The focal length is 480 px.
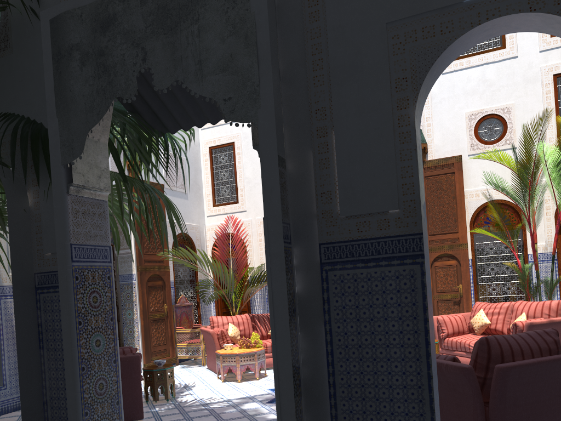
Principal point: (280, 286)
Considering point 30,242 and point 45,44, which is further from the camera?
point 30,242

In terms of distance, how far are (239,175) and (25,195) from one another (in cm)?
487

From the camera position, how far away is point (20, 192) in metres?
2.86

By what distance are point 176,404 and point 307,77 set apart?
317cm

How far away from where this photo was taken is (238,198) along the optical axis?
7.55 m

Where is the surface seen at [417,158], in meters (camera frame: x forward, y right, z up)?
(1.98, 0.56, 0.53)

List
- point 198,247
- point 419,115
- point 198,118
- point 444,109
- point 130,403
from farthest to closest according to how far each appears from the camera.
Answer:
point 198,247
point 444,109
point 130,403
point 198,118
point 419,115

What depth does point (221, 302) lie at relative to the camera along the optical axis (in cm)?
783

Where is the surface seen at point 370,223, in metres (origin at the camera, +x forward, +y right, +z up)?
(2.07, 0.39, 0.27)

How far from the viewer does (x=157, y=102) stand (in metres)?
3.13

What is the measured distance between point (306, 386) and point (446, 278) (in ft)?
15.0

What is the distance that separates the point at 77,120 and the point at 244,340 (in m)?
3.55

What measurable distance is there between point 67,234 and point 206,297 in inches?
201

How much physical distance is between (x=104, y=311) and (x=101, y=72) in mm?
1192

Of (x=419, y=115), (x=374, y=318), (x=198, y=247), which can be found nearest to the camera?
(x=419, y=115)

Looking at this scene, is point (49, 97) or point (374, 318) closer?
point (374, 318)

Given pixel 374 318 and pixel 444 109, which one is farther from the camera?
pixel 444 109

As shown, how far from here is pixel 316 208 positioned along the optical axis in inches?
85.2

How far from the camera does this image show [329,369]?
216 centimetres

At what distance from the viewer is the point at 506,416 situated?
245 cm

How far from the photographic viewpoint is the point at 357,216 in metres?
2.09

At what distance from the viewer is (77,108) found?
233 centimetres

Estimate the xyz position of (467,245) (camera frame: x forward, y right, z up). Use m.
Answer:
(6.15, 2.40, 0.52)
